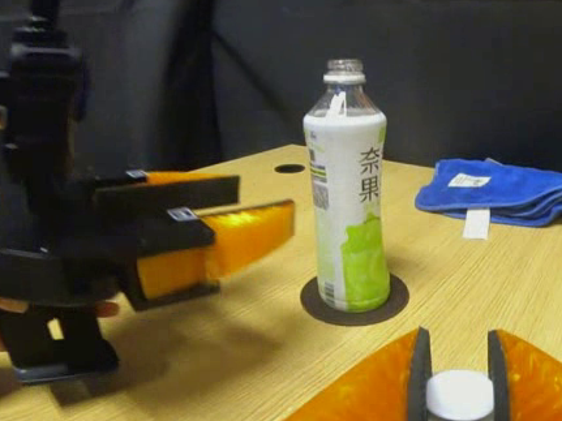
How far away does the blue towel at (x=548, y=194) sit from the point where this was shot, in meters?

0.394 m.

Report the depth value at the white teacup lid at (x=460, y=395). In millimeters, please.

103 mm.

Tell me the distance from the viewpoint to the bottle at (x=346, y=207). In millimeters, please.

290 mm.

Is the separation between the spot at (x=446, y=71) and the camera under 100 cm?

Yes.

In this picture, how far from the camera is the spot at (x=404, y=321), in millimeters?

299 mm.

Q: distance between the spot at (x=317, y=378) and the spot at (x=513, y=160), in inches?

17.7 in.

